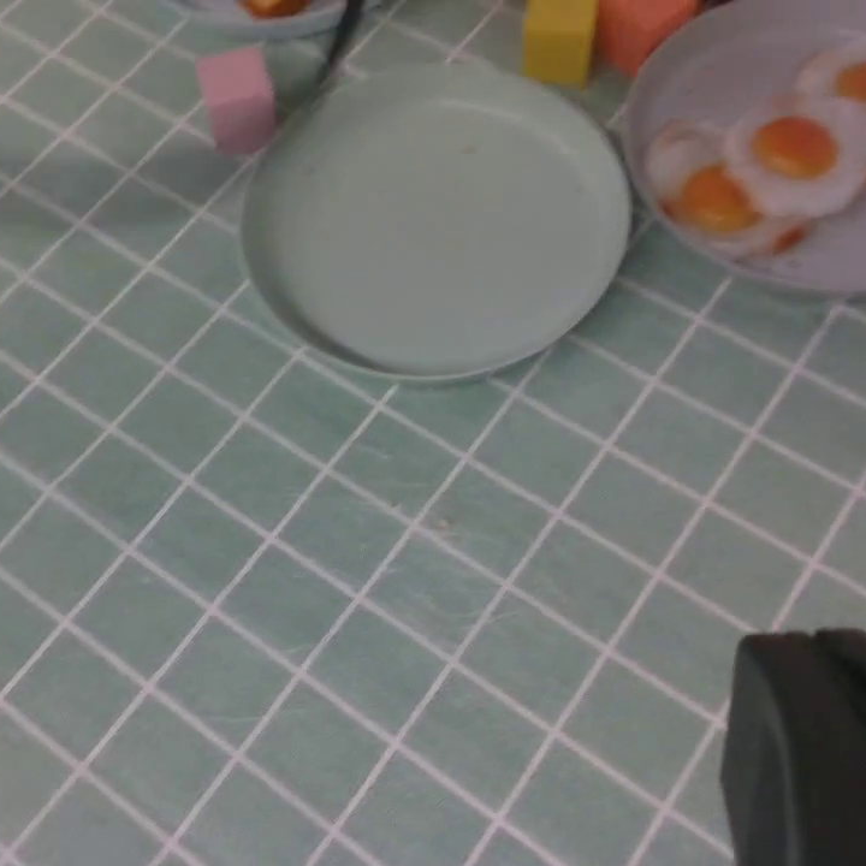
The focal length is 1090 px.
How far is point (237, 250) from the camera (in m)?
0.551
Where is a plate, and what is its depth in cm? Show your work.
Position in the image: (437, 212)
Endpoints: (260, 163), (609, 280)
Apparent span = √((609 − 260)² + (280 − 163)²) = 368 px
True span ≈ 18.5 cm
Depth = focal length × true span ÷ apparent span = 1090 × 18.5 ÷ 368 = 54.8 cm
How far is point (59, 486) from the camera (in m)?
0.501
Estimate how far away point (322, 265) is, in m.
0.536
